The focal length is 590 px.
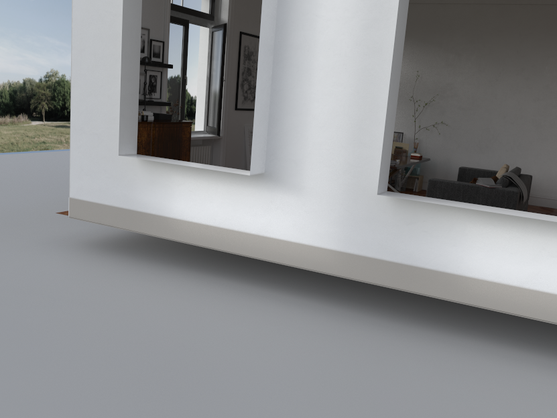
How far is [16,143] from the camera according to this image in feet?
34.3

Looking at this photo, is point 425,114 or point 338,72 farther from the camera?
point 425,114

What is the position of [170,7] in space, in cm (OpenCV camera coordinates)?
(-151, -283, 837)

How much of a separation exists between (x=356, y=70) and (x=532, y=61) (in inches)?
275

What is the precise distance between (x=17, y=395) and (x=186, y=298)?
7.26ft

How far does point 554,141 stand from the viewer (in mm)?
10964

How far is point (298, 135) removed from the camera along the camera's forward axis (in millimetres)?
5762

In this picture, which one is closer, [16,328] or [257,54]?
[16,328]

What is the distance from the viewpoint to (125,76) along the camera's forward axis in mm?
6341

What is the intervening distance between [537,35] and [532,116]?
4.78 feet

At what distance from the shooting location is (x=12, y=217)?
8.72 metres

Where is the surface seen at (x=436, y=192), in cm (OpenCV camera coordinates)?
(227, -24, 856)

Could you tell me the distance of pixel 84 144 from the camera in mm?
7026

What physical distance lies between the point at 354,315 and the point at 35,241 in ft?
13.8

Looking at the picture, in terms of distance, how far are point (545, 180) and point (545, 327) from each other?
595 centimetres

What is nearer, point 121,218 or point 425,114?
point 121,218

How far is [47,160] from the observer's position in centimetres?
1477

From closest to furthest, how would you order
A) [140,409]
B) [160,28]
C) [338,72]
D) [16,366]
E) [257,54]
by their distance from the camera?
[140,409] → [16,366] → [338,72] → [160,28] → [257,54]

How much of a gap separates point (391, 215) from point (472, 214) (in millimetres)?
713

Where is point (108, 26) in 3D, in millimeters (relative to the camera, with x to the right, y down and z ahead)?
(-1886, -2028, 6633)

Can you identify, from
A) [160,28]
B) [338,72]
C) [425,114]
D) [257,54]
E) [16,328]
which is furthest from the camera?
[425,114]

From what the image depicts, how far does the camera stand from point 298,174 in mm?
5819

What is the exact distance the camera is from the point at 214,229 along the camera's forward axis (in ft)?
20.9
